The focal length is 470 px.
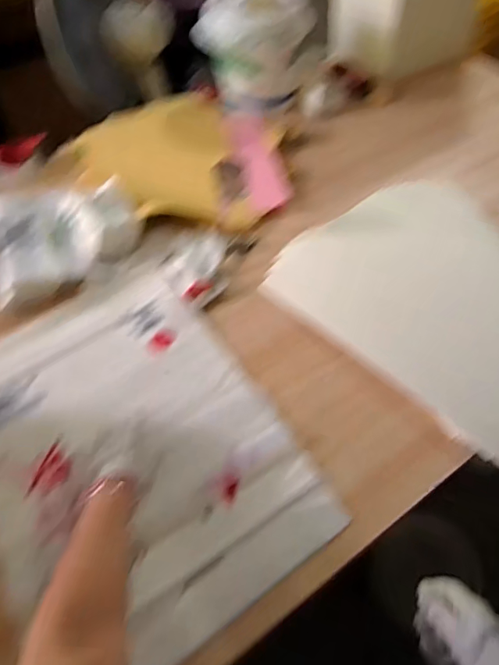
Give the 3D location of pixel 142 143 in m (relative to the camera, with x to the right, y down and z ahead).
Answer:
(-0.255, -0.458, 1.127)

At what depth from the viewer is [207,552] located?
0.645 m

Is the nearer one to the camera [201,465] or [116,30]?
[201,465]

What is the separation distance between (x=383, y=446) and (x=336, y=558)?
16.7cm

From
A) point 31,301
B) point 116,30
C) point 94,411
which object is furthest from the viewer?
point 116,30

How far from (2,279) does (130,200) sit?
0.270 metres

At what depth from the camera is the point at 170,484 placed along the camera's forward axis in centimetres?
69.3

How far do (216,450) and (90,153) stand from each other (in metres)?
0.817

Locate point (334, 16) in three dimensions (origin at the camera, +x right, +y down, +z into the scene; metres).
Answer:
(0.254, -0.947, 1.311)

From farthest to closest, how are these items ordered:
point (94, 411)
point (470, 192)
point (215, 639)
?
point (470, 192)
point (94, 411)
point (215, 639)

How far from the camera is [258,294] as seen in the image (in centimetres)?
88.5

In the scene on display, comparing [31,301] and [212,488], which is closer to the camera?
[212,488]

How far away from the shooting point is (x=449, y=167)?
1.059m

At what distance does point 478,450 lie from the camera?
0.654m

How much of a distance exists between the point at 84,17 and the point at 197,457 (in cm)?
112.5

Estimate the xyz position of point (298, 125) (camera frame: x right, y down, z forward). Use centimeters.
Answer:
(13.0, -54.3, 117.6)

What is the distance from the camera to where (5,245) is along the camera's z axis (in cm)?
93.5

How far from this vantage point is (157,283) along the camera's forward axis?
2.983 feet

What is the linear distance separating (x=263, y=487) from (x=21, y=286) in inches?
22.31

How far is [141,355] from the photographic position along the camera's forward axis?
823 mm

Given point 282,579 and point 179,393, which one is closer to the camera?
point 282,579

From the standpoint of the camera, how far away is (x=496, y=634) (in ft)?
1.539

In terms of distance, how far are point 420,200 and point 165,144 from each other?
61.9 centimetres
